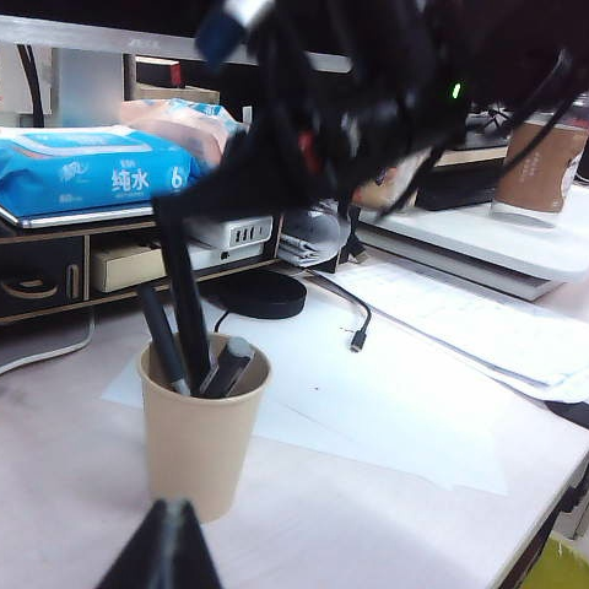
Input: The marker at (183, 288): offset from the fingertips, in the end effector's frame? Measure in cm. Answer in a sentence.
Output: The TCP reaches the marker at (183, 288) after a tool-frame translation of 1.8 centimeters to the left, 6.6 centimeters down and 20.5 centimeters forward.
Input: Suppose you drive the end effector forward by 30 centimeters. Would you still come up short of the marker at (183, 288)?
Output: Nope.
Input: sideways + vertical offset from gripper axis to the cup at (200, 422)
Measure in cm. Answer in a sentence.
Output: To center the cup at (200, 422) on the tool axis, the gripper moves 0.8 centimeters to the left and 12.0 centimeters down.
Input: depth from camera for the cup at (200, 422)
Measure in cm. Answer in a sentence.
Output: The photo places the cup at (200, 422) at a depth of 29.1 centimeters.
